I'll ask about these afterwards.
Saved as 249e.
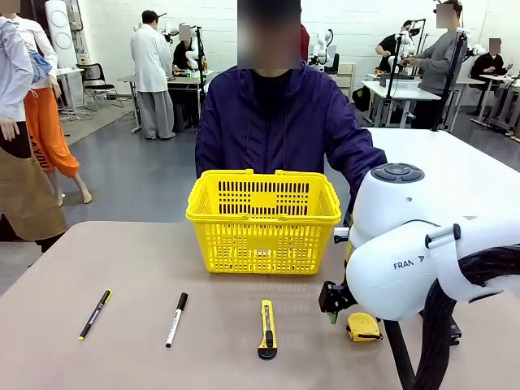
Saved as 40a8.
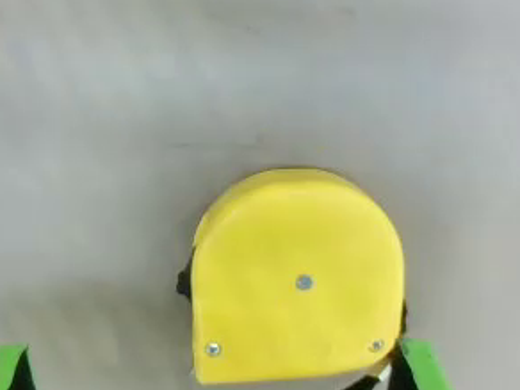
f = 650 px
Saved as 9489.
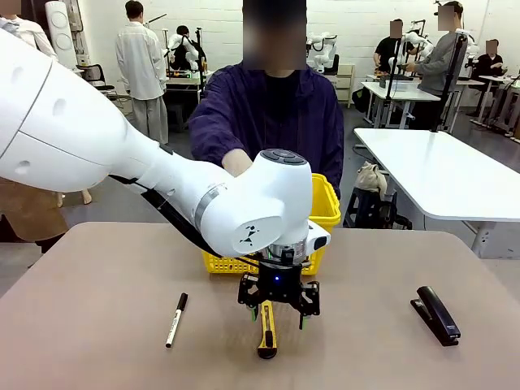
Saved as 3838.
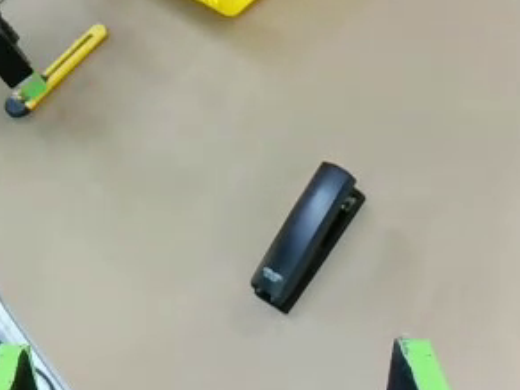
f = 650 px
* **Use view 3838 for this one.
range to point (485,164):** 53.2 cm
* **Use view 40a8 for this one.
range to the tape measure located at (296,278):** 17.0 cm
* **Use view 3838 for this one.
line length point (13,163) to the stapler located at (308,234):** 33.9 cm
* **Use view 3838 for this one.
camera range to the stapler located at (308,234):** 48.8 cm
